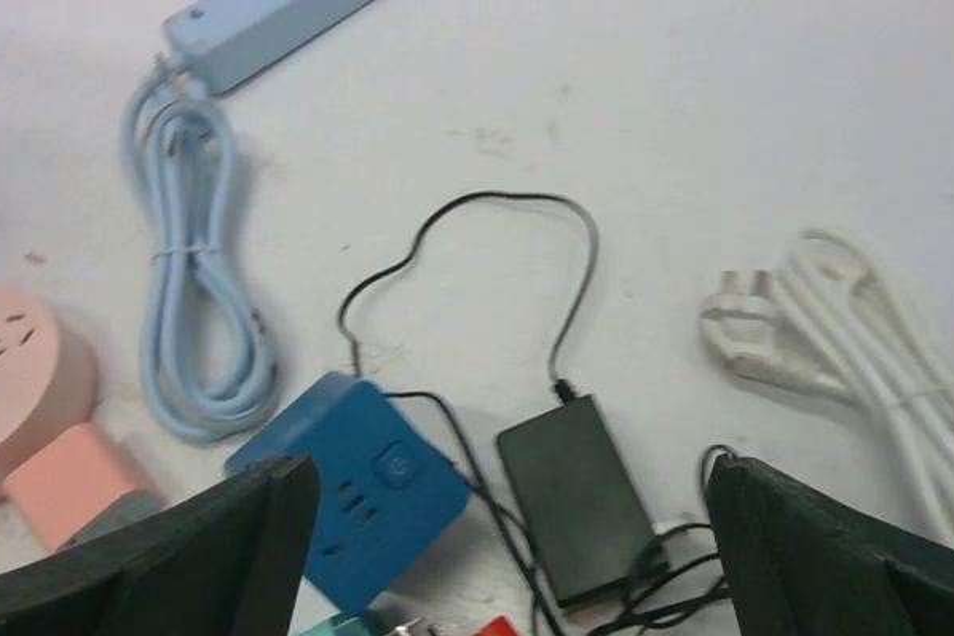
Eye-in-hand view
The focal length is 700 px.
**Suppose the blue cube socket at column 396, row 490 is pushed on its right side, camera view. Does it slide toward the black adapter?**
no

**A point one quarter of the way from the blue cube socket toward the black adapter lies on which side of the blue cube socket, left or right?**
right

